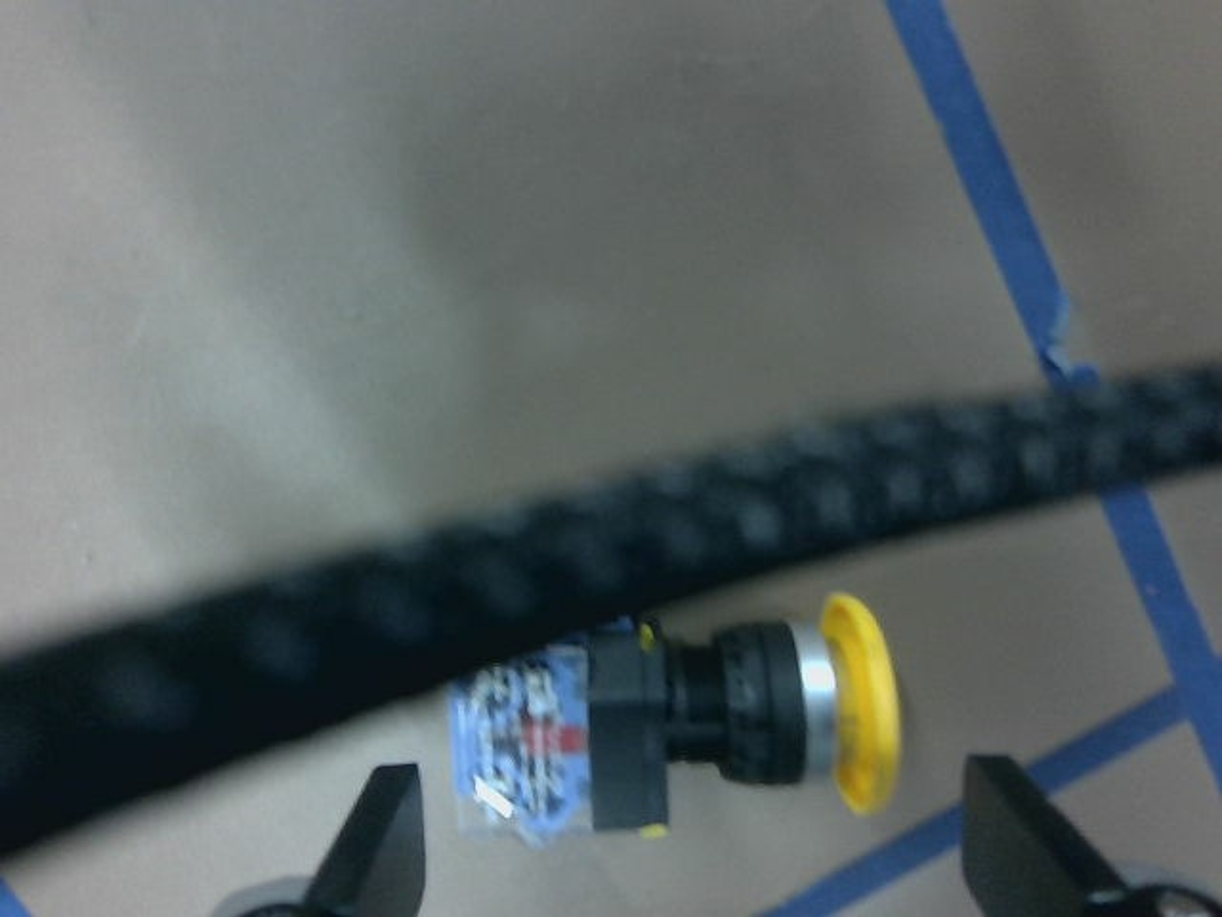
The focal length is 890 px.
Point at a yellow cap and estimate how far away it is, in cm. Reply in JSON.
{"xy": [867, 698], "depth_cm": 15.9}
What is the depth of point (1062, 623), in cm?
19.2
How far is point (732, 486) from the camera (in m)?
0.179
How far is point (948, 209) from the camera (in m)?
0.174
